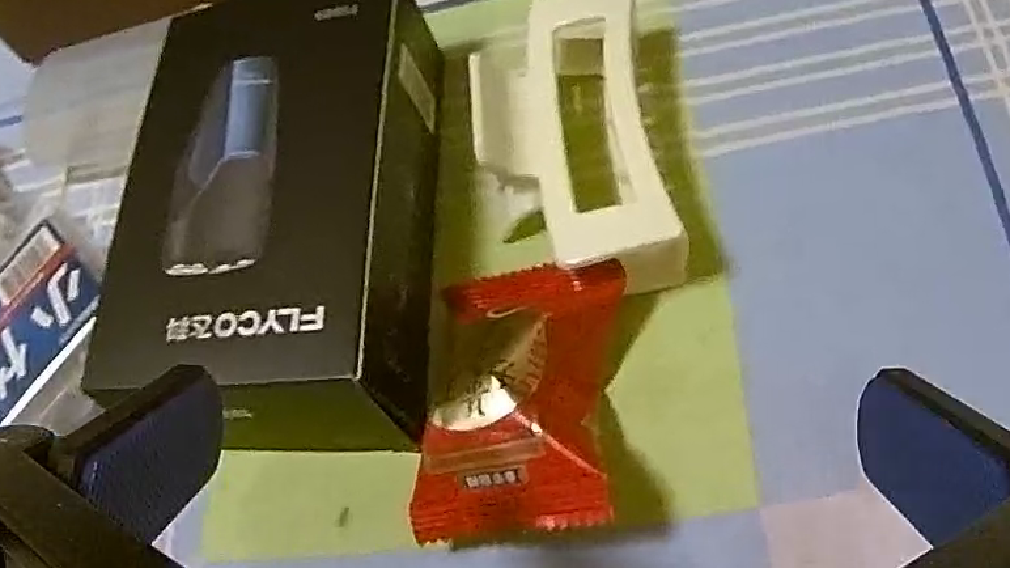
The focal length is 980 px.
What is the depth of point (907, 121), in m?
0.256
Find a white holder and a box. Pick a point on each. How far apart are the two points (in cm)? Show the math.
White holder: at (517, 130), depth ≈ 26.1 cm
Box: at (270, 254), depth ≈ 23.2 cm
Difference in the image plane ≈ 6.7 cm
Depth difference = 26.1 − 23.2 = 2.9 cm
Straight-line distance = √(difference in the image plane² + depth difference²) = √(6.7² + 2.9²) = 7.3 cm
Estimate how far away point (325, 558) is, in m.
0.230
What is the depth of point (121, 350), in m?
0.227
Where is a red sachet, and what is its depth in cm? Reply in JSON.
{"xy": [510, 456], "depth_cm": 20.6}
